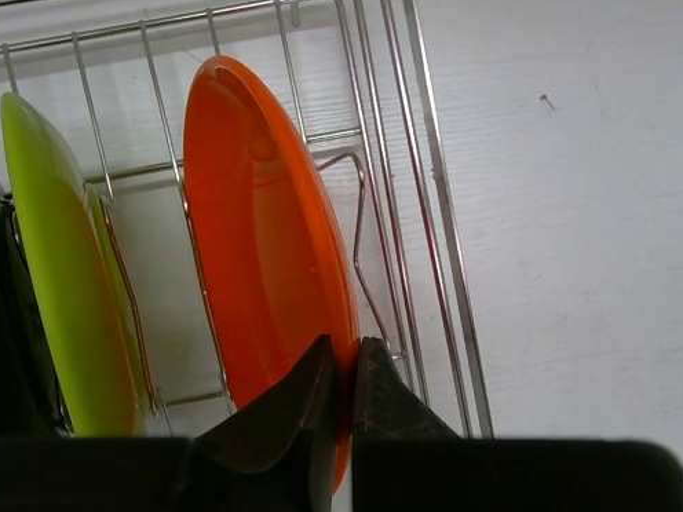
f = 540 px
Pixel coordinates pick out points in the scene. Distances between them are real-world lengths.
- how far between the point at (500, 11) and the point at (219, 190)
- Straight line: 6.8 inches.
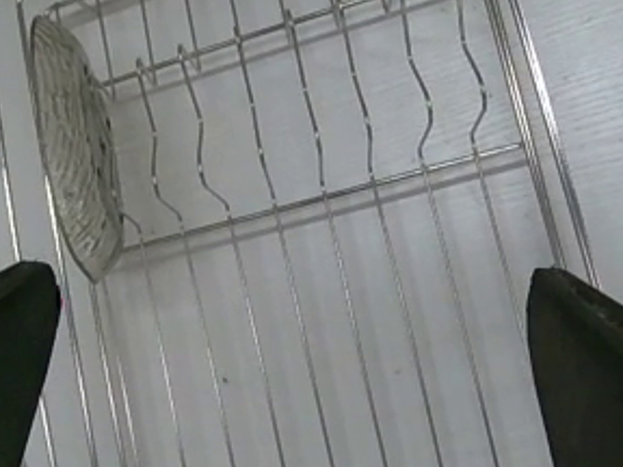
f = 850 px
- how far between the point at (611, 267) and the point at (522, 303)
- Straight line: 2.1 inches.
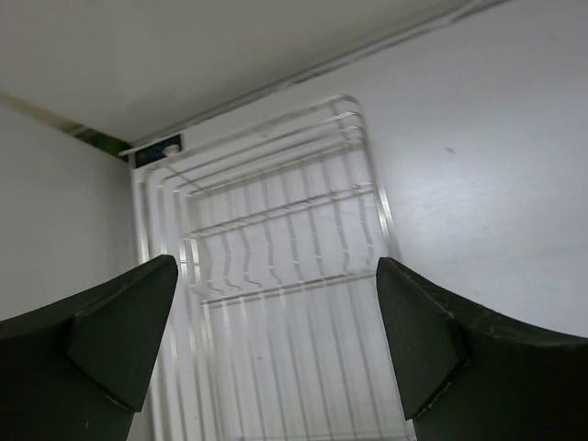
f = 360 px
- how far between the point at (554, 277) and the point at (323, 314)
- Straight line: 10.5 inches.
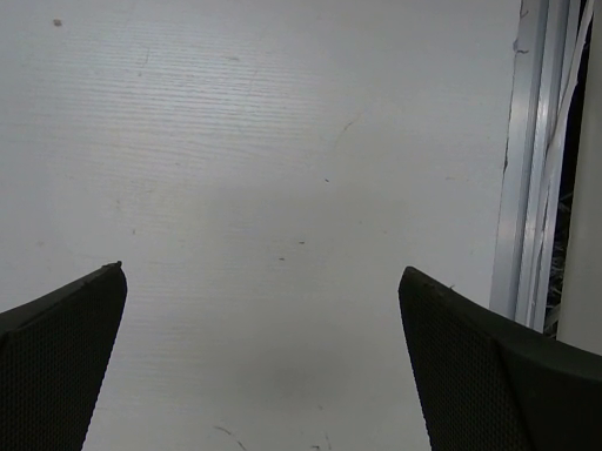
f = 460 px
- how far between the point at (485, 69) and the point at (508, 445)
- Straight line: 15.2 inches.
